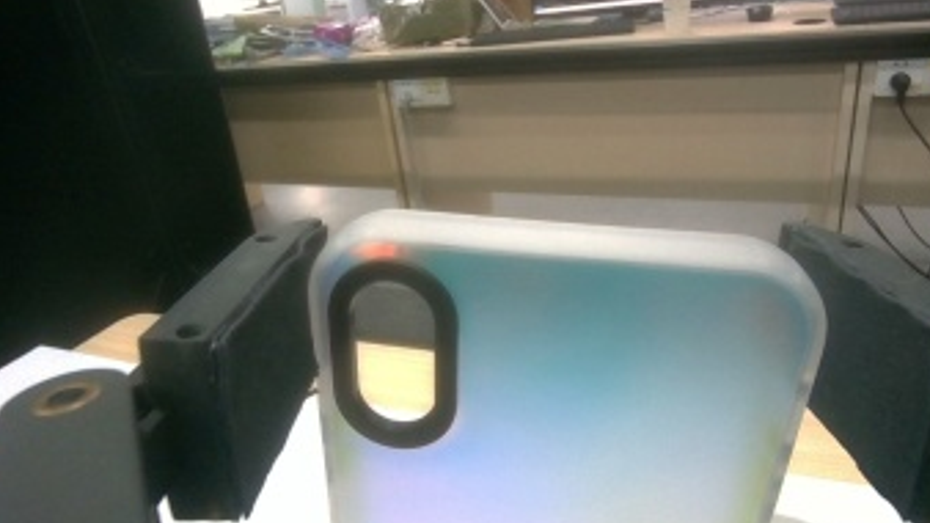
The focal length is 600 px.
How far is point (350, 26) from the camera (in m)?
1.897
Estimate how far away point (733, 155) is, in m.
1.510
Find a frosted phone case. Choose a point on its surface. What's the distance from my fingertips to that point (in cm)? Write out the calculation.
Where the fingertips would meet: at (540, 247), depth ≈ 11.2 cm
Frosted phone case: at (631, 339), depth ≈ 7.8 cm
Forward = object depth - fingertip depth = 7.8 - 11.2 = -3.4 cm
Right of the fingertips ≈ 0.9 cm
Down from the fingertips ≈ 1.0 cm
Distance = √(forward² + right² + down²) = √((-3.4)² + 0.9² + 1.0²) = 3.7 cm
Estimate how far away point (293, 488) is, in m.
0.386
